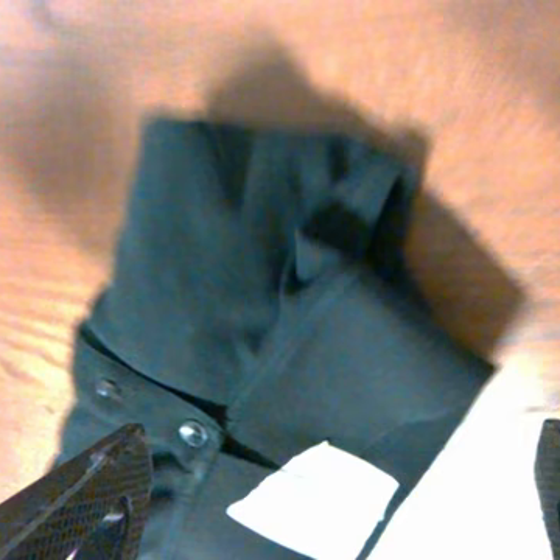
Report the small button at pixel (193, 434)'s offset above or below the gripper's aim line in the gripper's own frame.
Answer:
down 3.1 inches
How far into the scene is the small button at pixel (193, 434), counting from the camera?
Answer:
8.5 inches
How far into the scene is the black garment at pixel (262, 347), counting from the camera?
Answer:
8.1 inches
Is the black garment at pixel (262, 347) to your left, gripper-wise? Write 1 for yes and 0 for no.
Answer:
1
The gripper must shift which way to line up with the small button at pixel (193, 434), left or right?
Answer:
left
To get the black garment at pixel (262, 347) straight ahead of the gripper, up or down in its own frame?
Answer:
down
